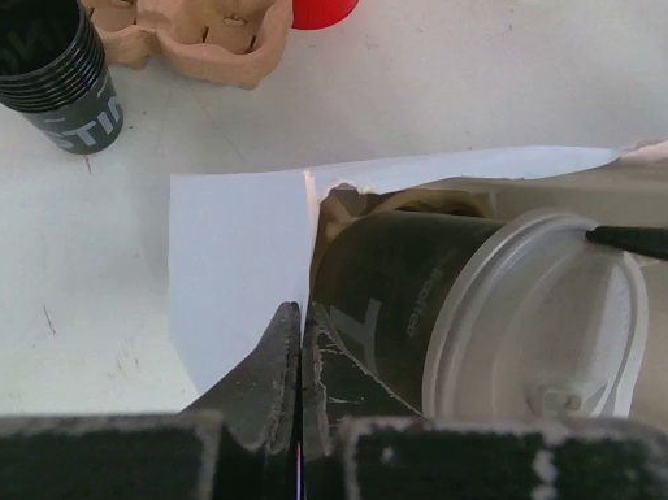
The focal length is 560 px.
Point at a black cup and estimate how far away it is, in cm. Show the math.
Pixel: (27, 44)
Edges: (5, 105), (91, 22)
Span in pixels = √((91 - 5)² + (105 - 22)²) = 120 px
Physical span ≈ 8.4 cm
Distance from the camera = focal length × physical span / span in pixels = 560 × 8.4 / 120 = 39.2 cm
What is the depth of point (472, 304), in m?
0.15
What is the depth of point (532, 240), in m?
0.16
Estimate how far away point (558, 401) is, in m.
0.17
